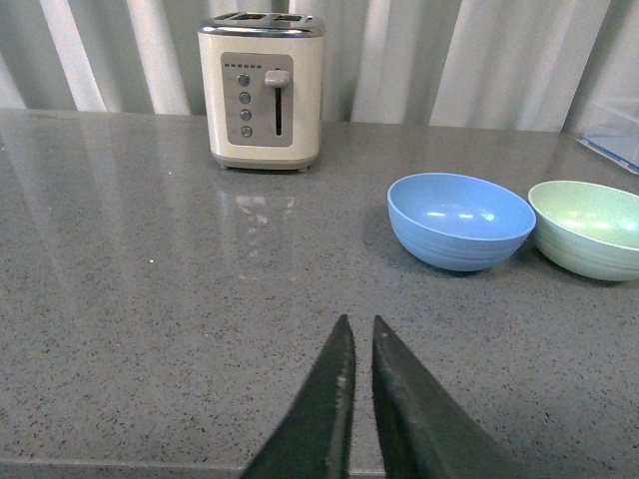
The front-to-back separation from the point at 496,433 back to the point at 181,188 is twenty-eight centimetres.
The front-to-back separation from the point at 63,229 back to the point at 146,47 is thirty centimetres.
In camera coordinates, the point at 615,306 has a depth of thirty-four centimetres.
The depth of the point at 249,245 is forty centimetres.
